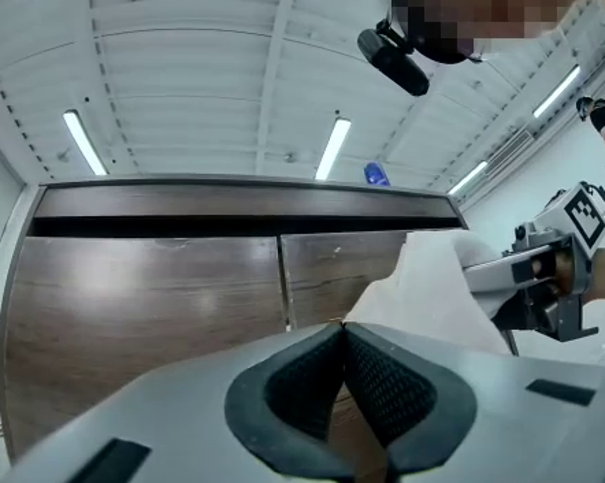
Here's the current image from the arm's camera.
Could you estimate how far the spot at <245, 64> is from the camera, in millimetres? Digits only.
1783
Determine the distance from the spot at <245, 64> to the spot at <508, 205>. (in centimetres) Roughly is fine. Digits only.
568
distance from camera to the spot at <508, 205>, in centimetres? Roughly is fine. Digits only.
325
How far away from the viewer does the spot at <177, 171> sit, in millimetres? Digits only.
3050
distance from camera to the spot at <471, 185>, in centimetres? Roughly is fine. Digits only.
390
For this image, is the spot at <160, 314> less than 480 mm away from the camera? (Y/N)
Y
